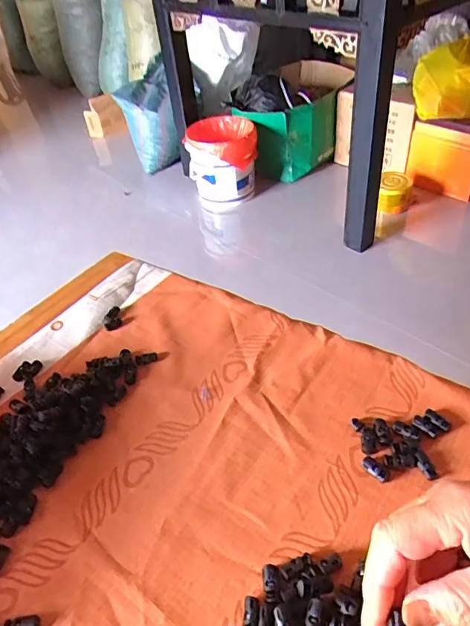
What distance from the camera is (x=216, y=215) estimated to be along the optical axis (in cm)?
184.8

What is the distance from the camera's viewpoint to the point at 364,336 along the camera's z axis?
1.33 metres

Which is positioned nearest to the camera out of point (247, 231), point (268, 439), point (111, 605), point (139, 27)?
point (111, 605)

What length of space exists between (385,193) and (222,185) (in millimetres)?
587

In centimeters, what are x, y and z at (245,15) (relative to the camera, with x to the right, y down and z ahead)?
(3.1, -84.5, 133.2)

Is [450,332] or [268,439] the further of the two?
[450,332]

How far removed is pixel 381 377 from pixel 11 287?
131.2cm

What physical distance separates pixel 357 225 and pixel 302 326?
39.29 inches

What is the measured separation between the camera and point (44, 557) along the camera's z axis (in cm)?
42.6

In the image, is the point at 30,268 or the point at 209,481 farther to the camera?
the point at 30,268

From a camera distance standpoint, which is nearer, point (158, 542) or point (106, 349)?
point (158, 542)

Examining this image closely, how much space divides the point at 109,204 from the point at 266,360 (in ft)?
5.22

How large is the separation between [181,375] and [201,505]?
0.17 metres

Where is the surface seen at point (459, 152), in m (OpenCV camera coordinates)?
(0.798, -0.568, 1.664)

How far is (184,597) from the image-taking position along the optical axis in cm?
38.8

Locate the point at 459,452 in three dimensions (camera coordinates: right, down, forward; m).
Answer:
(0.219, 0.136, 0.459)

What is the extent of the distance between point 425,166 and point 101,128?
1.53 metres

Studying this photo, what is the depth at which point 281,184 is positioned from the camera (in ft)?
6.31

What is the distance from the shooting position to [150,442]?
50.6 cm

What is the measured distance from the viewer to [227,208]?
1834 millimetres

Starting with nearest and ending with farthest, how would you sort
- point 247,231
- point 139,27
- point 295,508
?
point 295,508 < point 247,231 < point 139,27

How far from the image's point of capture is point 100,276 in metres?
0.74

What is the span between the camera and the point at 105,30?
2.48 metres
